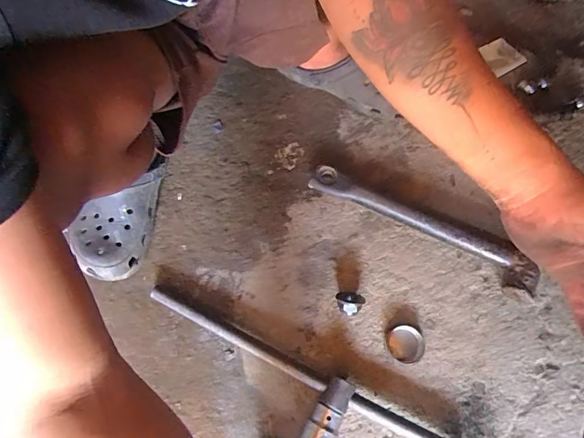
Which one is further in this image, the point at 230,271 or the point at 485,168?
the point at 230,271

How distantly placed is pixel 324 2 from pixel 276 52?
15.9 cm

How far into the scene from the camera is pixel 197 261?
23.73 inches

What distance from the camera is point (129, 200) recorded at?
0.566m

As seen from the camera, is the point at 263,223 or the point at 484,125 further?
the point at 263,223

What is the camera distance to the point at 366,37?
0.321 meters

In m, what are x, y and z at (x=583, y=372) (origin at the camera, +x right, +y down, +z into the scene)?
(0.386, 0.204, 0.540)

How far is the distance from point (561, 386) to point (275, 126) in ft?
1.812

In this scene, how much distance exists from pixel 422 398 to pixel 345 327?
13.2cm

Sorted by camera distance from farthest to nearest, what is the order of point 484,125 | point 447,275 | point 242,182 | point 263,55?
point 242,182 → point 447,275 → point 263,55 → point 484,125

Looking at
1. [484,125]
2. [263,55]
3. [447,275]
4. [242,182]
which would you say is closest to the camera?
[484,125]

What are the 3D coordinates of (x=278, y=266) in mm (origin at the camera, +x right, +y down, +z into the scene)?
(-19, 70, 599)

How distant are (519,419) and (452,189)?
0.325m

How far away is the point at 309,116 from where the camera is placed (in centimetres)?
67.7

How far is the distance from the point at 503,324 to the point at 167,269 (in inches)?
19.03

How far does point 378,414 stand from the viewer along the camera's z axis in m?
0.503

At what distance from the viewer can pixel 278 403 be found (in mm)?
544

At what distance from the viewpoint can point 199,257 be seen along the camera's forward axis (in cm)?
60.5

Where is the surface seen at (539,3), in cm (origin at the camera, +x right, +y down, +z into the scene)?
(43.4, -37.8, 71.4)

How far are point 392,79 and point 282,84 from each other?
1.309ft

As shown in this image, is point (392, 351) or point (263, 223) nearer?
point (392, 351)

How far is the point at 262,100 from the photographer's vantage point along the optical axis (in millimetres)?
683

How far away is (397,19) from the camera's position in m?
0.303
